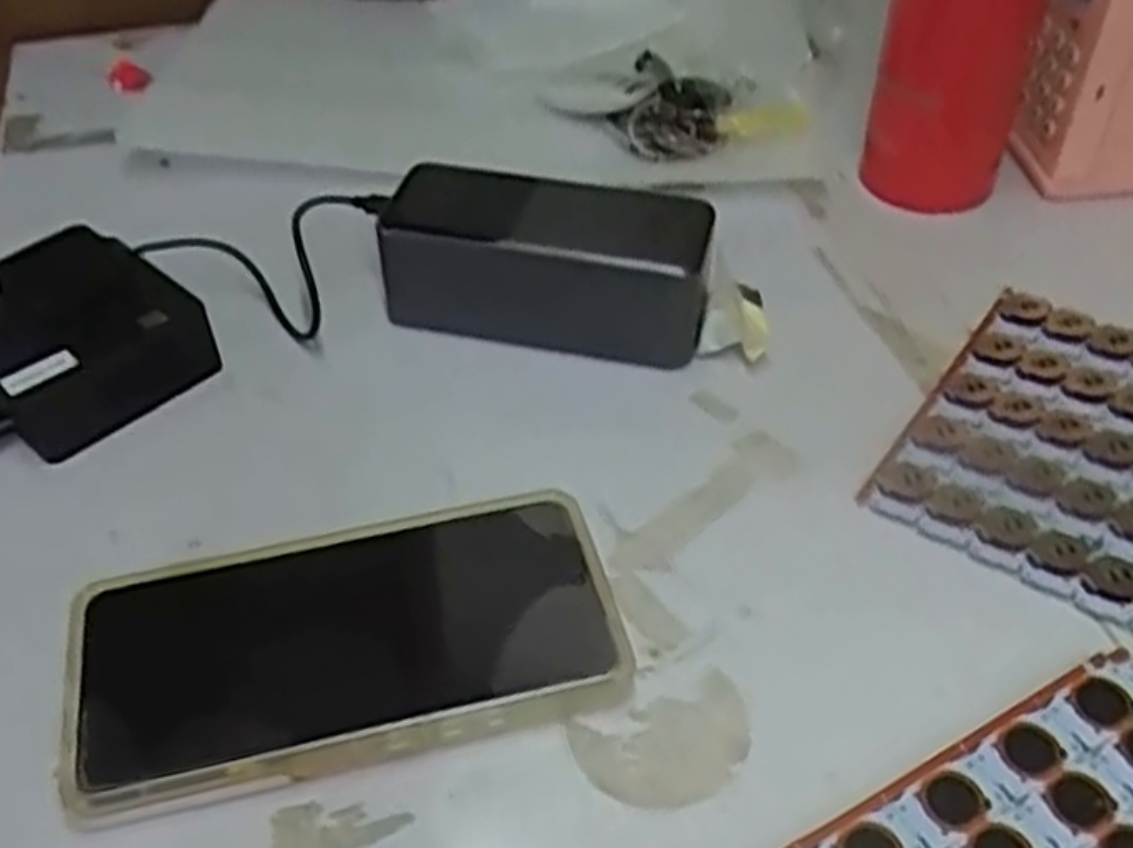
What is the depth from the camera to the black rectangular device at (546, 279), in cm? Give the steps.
Edge pixels: (376, 240), (706, 285)
Physical size across the line of sight ~ 13.7 cm
Size in the image = sqrt((706 - 376)**2 + (285 - 240)**2) = 333 px
Focal length ~ 1120 px
Distance from the camera = focal length * physical size / size in the image = 1120 * 13.7 / 333 = 46.1 cm
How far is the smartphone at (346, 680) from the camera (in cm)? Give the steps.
Edge pixels: (63, 713), (610, 587)
Physical size across the line of sight ~ 17.6 cm
Size in the image = sqrt((610 - 63)**2 + (713 - 587)**2) = 561 px
Distance from the camera = focal length * physical size / size in the image = 1120 * 17.6 / 561 = 35.1 cm
